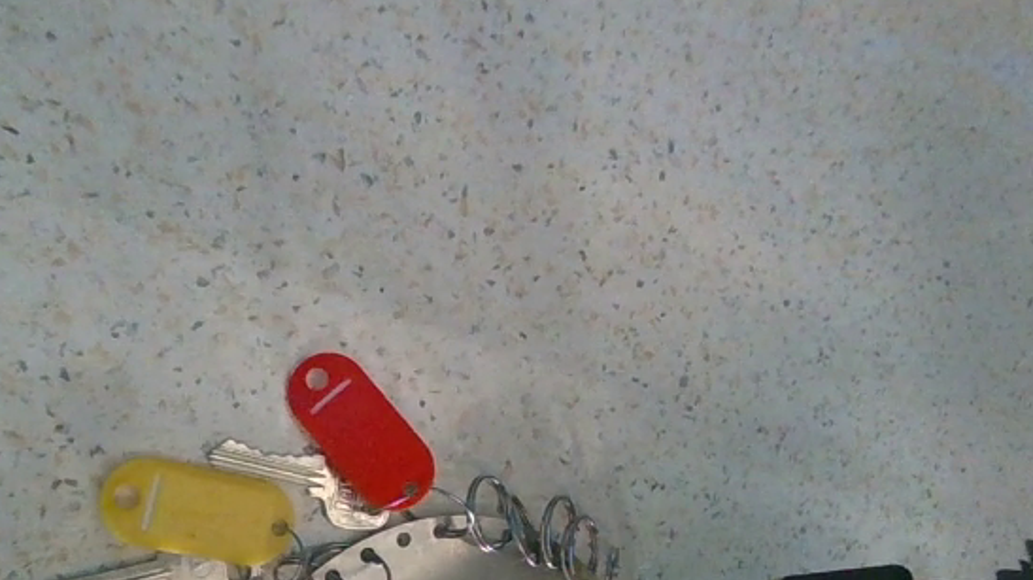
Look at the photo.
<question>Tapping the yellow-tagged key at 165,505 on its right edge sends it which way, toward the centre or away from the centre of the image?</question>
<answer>away from the centre</answer>
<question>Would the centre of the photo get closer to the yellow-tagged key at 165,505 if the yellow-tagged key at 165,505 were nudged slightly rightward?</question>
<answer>yes</answer>
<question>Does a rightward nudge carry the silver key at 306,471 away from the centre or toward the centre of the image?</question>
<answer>toward the centre</answer>
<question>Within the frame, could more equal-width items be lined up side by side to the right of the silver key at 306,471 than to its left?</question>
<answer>yes</answer>
